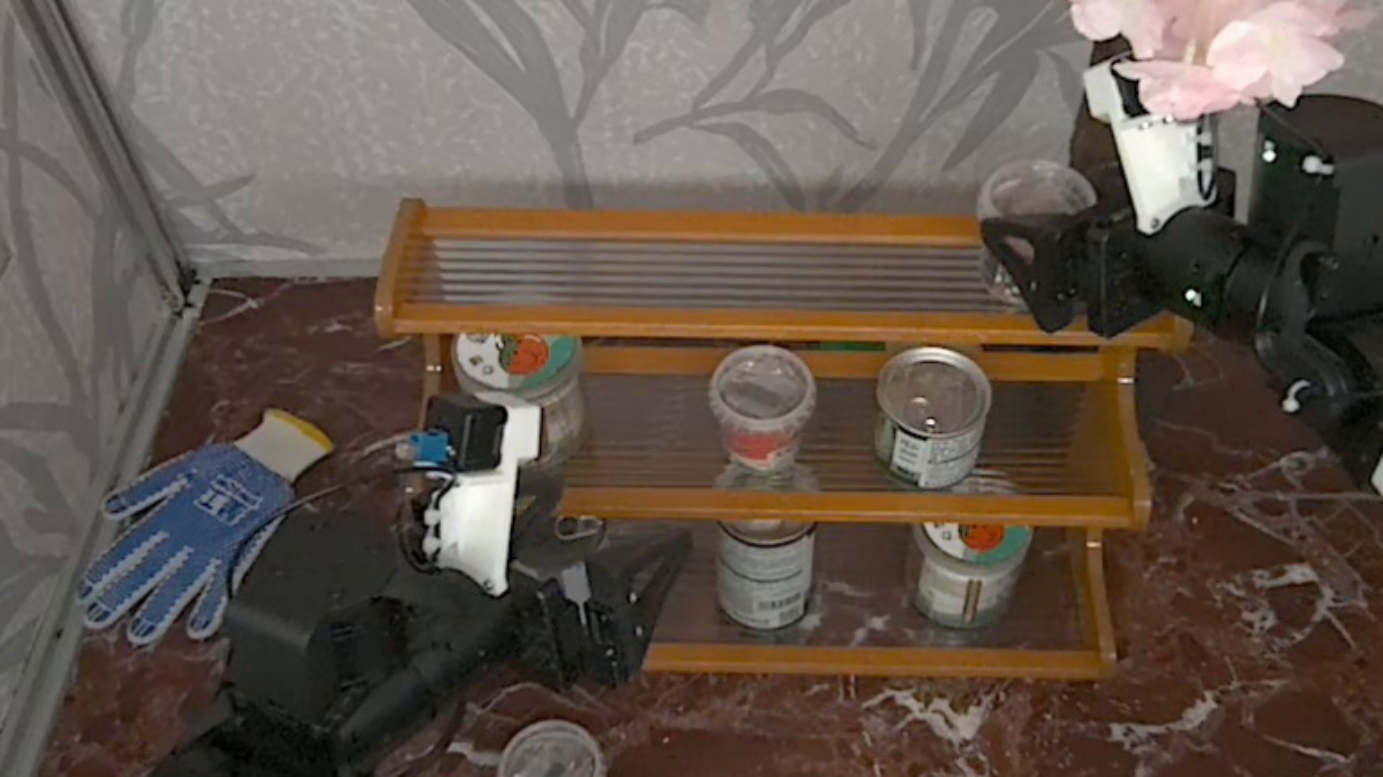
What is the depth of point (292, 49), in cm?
108.9
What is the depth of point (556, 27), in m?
1.080
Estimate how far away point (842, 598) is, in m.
1.015
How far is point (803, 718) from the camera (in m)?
0.950
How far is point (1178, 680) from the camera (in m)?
0.972
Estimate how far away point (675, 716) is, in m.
0.951
